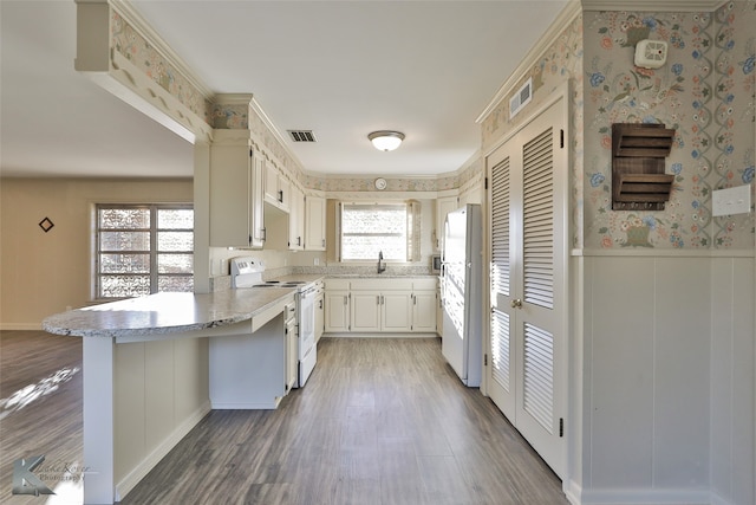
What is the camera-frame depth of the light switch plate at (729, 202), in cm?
164.4
